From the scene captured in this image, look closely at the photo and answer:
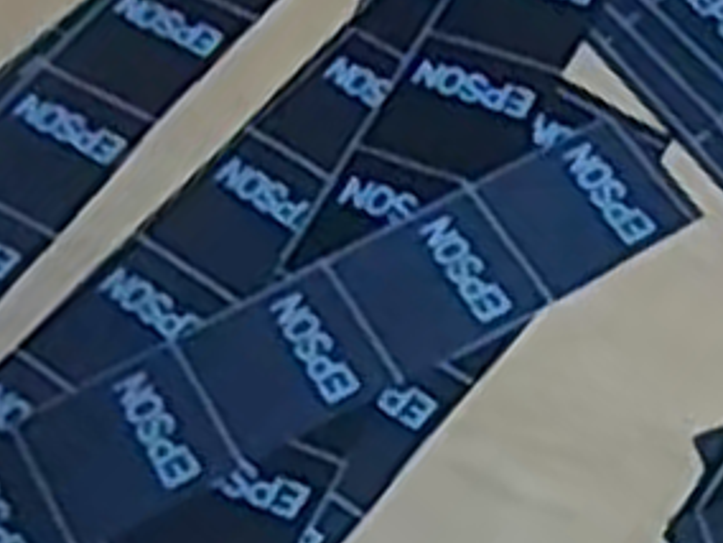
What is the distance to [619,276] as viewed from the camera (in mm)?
445

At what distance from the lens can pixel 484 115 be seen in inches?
18.81

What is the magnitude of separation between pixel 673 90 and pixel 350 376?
112 mm

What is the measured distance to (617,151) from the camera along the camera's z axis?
465 mm

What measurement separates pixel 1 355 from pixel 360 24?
12.6 centimetres

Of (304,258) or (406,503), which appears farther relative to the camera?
(304,258)

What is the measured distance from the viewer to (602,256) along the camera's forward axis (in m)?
0.449

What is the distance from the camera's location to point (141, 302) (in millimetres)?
462

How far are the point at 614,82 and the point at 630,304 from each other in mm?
68

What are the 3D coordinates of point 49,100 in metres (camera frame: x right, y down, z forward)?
(-0.079, -0.044, 0.499)

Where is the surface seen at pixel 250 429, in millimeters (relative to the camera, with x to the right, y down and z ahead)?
(-25, 36, 436)

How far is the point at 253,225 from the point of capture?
47.0cm

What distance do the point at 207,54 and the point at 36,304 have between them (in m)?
0.084

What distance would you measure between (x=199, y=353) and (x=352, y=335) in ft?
0.117

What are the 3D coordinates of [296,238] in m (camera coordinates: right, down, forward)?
(-0.015, -0.008, 0.465)

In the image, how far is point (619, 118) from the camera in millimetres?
471

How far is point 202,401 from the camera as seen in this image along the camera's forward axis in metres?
0.443

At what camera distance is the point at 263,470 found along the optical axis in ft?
1.411

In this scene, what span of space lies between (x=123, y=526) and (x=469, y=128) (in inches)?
5.13
